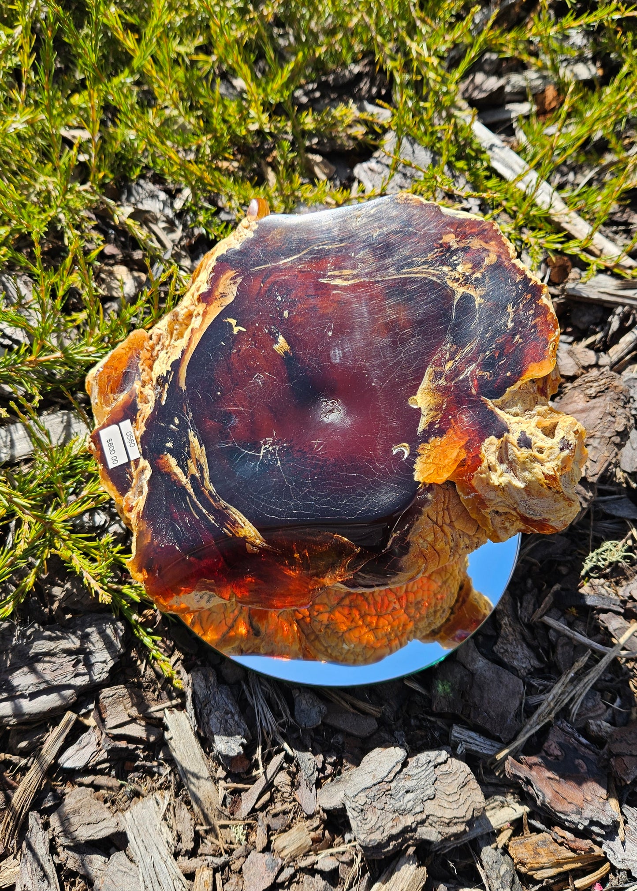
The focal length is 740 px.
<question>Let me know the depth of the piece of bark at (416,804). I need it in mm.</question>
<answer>374</answer>
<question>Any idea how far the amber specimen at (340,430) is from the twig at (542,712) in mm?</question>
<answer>220</answer>
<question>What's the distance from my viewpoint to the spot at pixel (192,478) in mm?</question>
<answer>329</answer>
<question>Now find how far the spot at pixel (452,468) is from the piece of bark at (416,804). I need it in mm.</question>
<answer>181</answer>
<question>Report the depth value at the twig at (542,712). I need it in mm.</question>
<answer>422</answer>
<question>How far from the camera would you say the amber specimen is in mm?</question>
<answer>325</answer>
